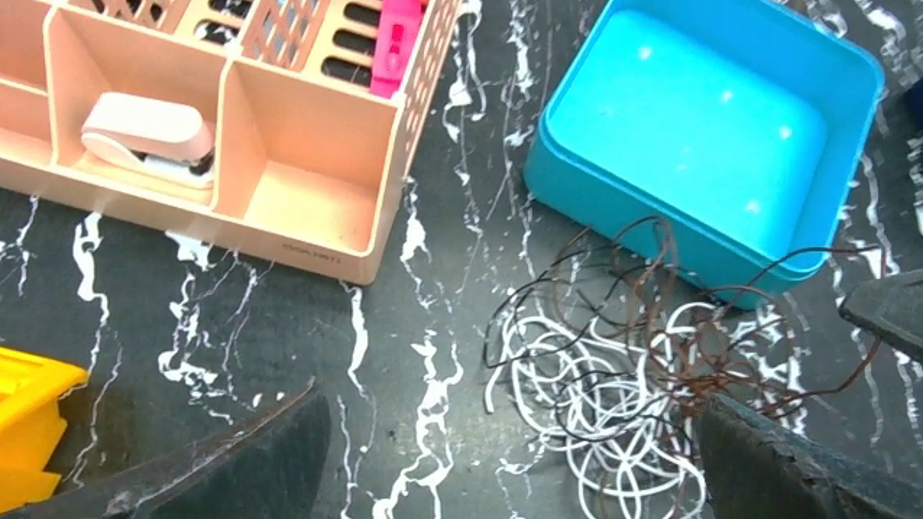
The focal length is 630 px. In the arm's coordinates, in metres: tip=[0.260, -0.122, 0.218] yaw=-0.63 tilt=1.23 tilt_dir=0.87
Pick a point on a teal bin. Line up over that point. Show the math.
Teal bin: at (712, 109)
Spot straight below the gripper: (439, 487)
Offset right in the picture ≈ 0.182 m
Offset up in the picture ≈ 0.265 m
Picture right, in the arm's axes = (cos(yaw), sin(yaw)) = (cos(-0.63), sin(-0.63)) = (0.808, -0.589)
Picture up, in the arm's axes = (-sin(yaw), cos(yaw)) = (0.589, 0.808)
Move = offset right * picture right + offset up * picture up = 0.182 * (0.808, -0.589) + 0.265 * (0.589, 0.808) = (0.303, 0.107) m
Target = tip + move = (0.260, -0.122) + (0.303, 0.107) = (0.563, -0.015) m
Distance to move = sqrt(0.303^2 + 0.107^2) = 0.321 m
Lined up already (within 0.02 m)? 0.321 >= 0.02, so no
